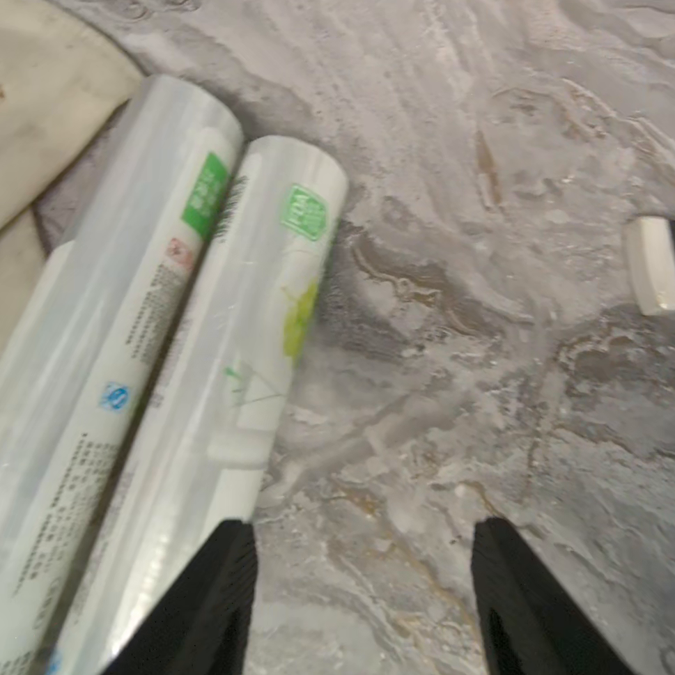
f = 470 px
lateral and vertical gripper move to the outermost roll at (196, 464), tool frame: Left: 0.059 metres, then down: 0.037 metres
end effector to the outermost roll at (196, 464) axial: 0.057 metres
